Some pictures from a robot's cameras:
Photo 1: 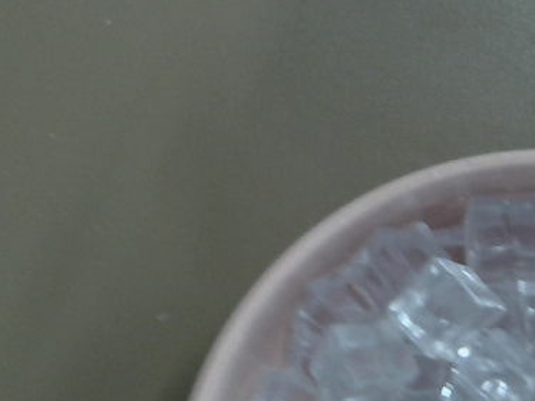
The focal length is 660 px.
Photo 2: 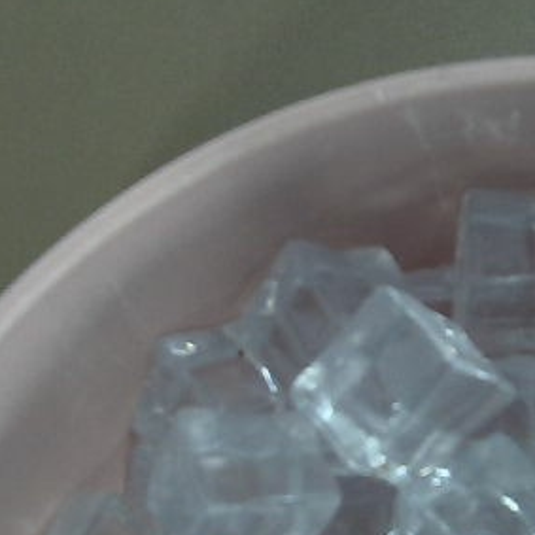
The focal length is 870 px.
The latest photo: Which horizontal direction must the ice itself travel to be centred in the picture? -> left
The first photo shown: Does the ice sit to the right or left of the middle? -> right
